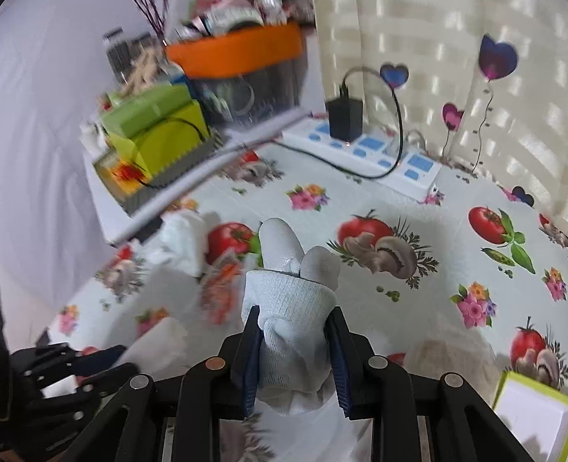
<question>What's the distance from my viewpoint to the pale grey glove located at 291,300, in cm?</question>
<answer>about 9 cm</answer>
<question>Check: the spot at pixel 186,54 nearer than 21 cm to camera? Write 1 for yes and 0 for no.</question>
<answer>0</answer>
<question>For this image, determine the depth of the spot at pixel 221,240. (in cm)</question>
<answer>about 31 cm</answer>
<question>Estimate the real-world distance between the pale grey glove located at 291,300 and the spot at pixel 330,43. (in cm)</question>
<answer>about 47 cm</answer>
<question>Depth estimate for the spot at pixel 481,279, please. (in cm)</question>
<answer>about 22 cm</answer>
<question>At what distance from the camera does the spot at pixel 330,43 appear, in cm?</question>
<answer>about 37 cm</answer>
